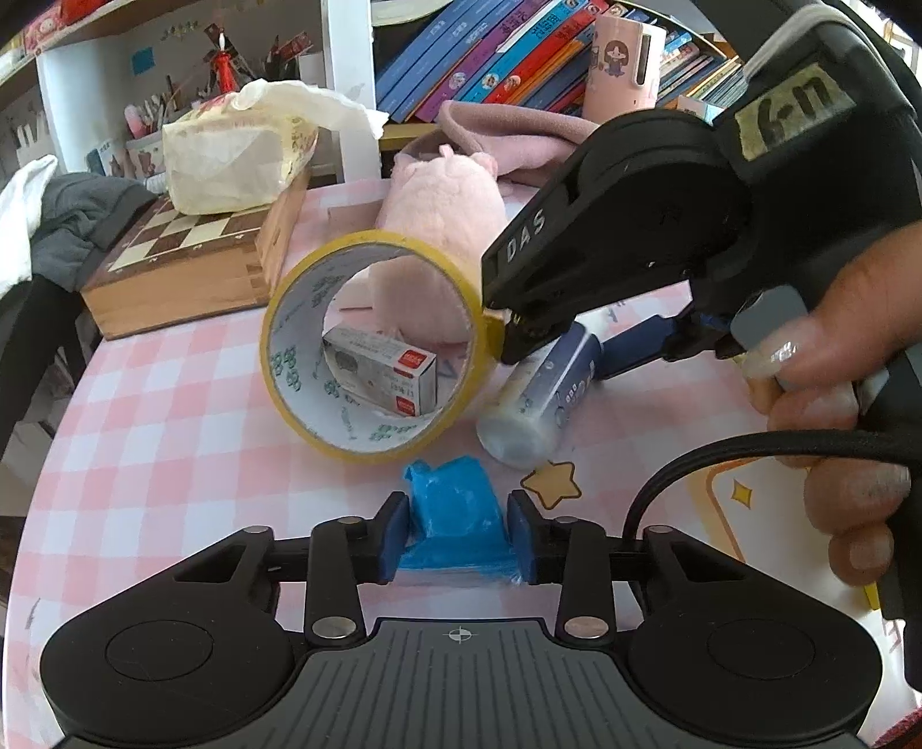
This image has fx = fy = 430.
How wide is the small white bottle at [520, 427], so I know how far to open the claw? Something like 2.9 centimetres.
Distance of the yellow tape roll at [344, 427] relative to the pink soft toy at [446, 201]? Roughly 10.7 centimetres in a straight line.
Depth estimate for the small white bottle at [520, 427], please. Close to 15.9 centimetres.
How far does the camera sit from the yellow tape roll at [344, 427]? Around 17.0 centimetres.
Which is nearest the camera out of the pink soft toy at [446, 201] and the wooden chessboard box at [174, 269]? It looks like the pink soft toy is nearer.
